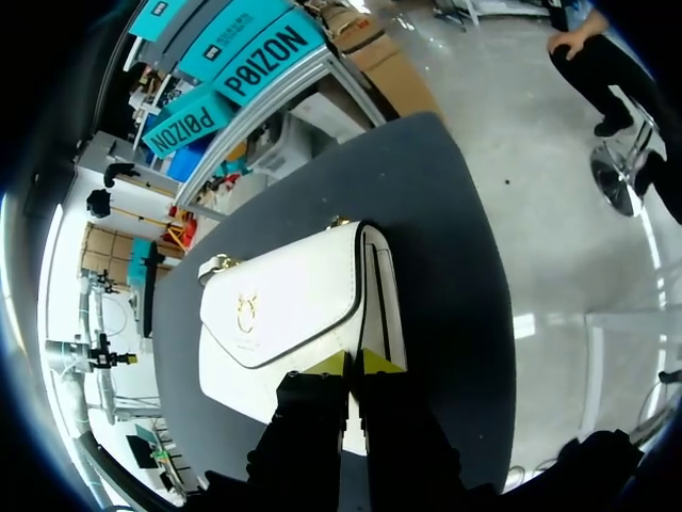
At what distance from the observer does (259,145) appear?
1.11m

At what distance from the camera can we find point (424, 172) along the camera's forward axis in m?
0.16

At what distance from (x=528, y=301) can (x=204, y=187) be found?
3.24m

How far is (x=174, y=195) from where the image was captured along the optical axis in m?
2.63

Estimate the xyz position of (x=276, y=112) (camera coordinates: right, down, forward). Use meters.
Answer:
(-0.470, -0.933, 1.094)

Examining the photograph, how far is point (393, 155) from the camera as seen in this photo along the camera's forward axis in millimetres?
178

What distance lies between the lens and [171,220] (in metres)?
2.67

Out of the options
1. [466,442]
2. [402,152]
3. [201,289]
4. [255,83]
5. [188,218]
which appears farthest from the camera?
[188,218]

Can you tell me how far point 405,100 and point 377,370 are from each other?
0.72m

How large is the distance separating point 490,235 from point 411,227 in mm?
57

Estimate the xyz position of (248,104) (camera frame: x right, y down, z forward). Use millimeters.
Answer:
(-333, -514, 528)

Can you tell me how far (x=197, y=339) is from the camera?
0.33 m

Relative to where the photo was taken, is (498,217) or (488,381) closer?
(488,381)

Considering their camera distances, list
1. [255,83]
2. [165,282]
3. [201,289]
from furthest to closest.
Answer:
1. [165,282]
2. [255,83]
3. [201,289]

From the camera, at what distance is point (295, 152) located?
107.6 centimetres

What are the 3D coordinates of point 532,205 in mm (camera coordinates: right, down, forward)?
(614, -205, 575)

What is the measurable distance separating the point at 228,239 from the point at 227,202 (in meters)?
2.11

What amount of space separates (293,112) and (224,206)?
60.90 inches

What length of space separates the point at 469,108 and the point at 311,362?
1148mm

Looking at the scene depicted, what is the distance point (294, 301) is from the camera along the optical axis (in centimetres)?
14.3

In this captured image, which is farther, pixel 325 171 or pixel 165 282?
pixel 165 282

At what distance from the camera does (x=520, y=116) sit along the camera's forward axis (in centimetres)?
61.1

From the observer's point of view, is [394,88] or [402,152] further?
[394,88]
